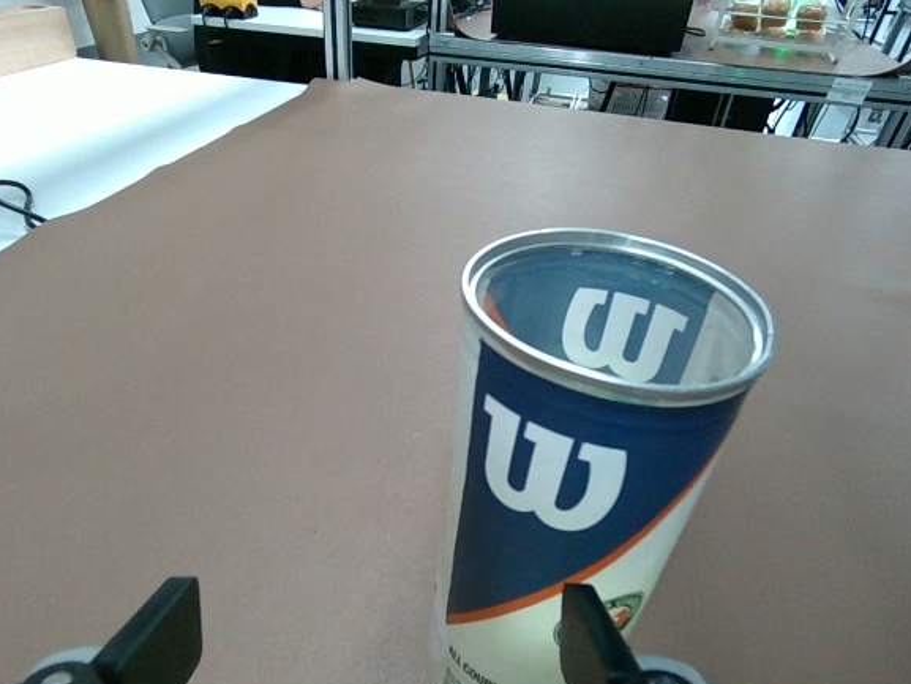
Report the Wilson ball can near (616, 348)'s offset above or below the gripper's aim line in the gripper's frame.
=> up: 7.1cm
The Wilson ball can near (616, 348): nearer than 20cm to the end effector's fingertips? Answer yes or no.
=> yes
